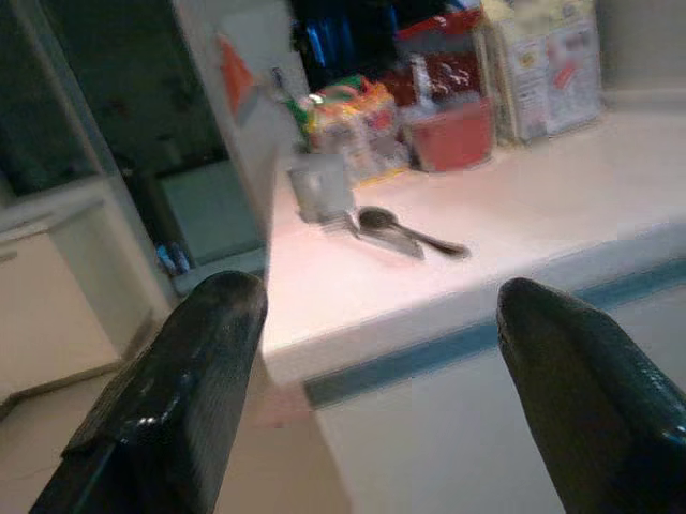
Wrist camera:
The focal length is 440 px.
Range to the surface at <597, 240> (inches)? No need to be exact. Number only.

13

camera to the surface at <339, 33> distance pls
(Unit: inches) No need to be exact. Number only.

33

Which object lies further away from the lens, the surface at <340, 306> or the surface at <154, 371>?

surface at <340, 306>

Find the distance between the surface at <328, 214> and the camera. (Unit: inches) No need to be exact. Number only.

23

Tell me which of the surface at <605, 481> and the surface at <282, 268> sits nearer to the lens.

surface at <605, 481>

What's the straight distance from the surface at <340, 306> over to the surface at <154, 371> (inches)? No need to be exact. Number only.

11

How far is the surface at <328, 214> to the surface at <597, 240> (inches)? No need to be exact. Number only.

13

